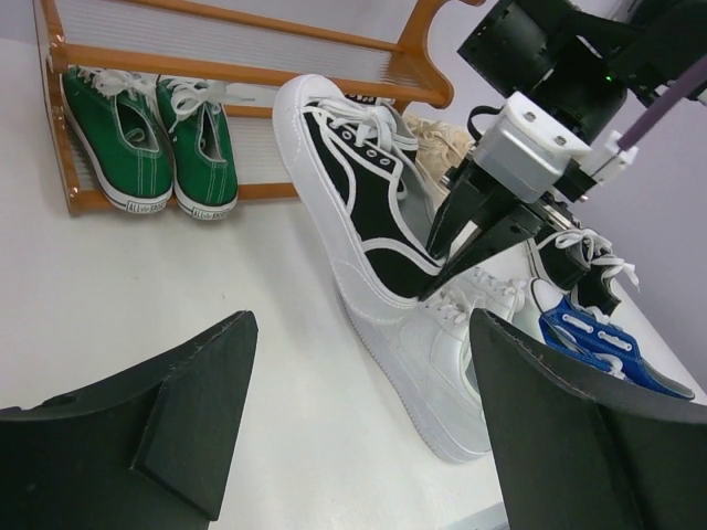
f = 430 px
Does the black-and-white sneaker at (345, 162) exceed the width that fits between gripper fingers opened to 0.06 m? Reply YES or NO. YES
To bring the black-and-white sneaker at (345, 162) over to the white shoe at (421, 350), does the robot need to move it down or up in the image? down
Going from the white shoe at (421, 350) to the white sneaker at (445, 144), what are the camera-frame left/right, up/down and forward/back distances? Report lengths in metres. right by 0.082 / up by 0.288 / forward by 0.283
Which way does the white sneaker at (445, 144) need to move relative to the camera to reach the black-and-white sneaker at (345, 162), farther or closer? closer
